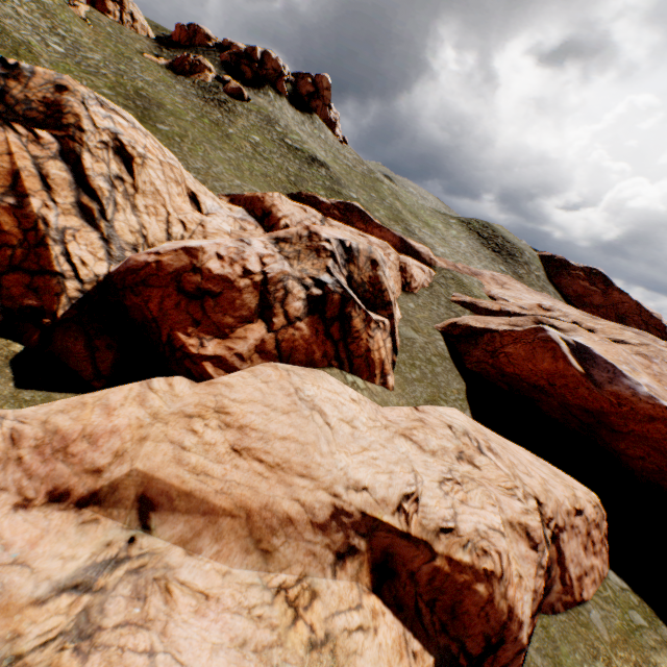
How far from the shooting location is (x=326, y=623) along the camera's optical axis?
7887mm

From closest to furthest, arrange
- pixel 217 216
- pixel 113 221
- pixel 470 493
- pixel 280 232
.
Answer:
pixel 470 493 < pixel 113 221 < pixel 280 232 < pixel 217 216

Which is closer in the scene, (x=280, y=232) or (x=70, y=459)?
(x=70, y=459)

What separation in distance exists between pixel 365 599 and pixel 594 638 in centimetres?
1151

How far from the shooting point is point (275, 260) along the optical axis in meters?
16.2

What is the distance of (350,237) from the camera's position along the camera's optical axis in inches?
824

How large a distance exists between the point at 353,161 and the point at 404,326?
149 ft

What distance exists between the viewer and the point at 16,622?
6094 mm

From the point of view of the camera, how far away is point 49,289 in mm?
12320

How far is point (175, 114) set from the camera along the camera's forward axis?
36.3 m

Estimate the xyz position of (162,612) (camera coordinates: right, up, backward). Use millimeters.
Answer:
(-3643, -5923, -7086)

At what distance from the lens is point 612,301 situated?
186 ft

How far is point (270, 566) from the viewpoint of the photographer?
8906 mm

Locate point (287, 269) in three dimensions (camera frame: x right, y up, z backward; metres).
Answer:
(-2.21, 3.05, -15.88)

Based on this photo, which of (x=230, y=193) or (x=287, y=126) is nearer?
(x=230, y=193)

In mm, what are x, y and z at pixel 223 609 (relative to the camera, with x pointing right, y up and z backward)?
(-2478, -6212, -7516)

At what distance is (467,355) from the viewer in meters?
25.9

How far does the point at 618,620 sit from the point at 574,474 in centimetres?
786

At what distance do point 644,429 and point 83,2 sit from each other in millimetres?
76379

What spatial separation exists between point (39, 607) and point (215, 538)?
3545 millimetres

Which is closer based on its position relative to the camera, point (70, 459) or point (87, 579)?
point (87, 579)

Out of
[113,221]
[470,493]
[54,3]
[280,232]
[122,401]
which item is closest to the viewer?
[122,401]

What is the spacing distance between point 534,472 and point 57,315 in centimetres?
2072
